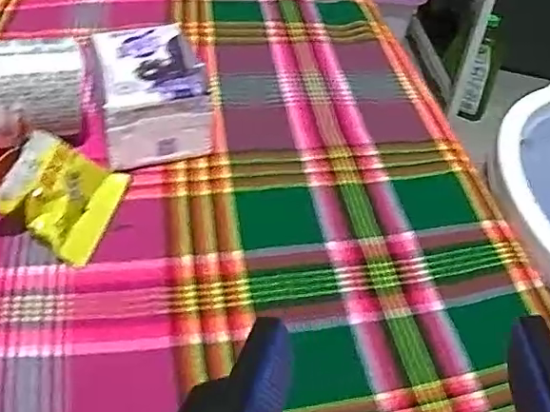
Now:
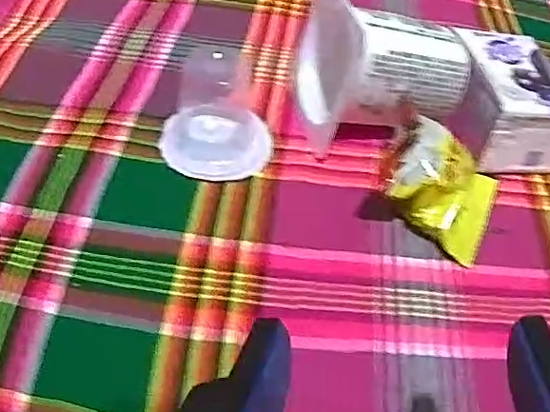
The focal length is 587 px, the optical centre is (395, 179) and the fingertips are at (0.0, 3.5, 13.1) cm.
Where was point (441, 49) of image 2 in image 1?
[54, 61]
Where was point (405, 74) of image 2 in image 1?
[20, 94]
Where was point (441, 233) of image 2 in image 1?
[52, 239]
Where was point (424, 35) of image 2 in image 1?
[39, 52]
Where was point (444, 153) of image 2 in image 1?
[45, 162]
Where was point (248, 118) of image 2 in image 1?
out of view
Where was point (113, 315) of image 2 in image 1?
out of view
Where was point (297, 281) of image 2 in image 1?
out of view
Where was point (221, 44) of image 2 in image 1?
out of view
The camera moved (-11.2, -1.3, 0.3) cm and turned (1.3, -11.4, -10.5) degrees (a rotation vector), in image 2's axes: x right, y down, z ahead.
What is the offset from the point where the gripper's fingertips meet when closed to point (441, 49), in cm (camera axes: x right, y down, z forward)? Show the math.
Same point in image 1: (54, 61)
Lens distortion: too large to triangulate
Depth ≈ 24.6 cm
Right of the camera ≈ 1.9 cm
Down from the camera ≈ -5.6 cm
Offset = (right, down, depth) - fingertips = (1.9, -5.6, 24.6) - (0.0, 3.5, 13.1) = (1.9, -9.1, 11.5) cm
Would the fingertips close on that exact spot? no
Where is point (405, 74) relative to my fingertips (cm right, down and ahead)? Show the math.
Same point in image 1: (20, 94)
Lens distortion: too large to triangulate
Depth ≈ 23.7 cm
Right of the camera = (x - centre x) × depth / focal length = (405 - 395) × 23.7 / 587 = 0.4 cm
Down from the camera = (y - centre y) × depth / focal length = (74 - 179) × 23.7 / 587 = -4.2 cm
Offset = (right, down, depth) - fingertips = (0.4, -4.2, 23.7) - (0.0, 3.5, 13.1) = (0.4, -7.7, 10.6) cm
Would the fingertips close on that exact spot? no
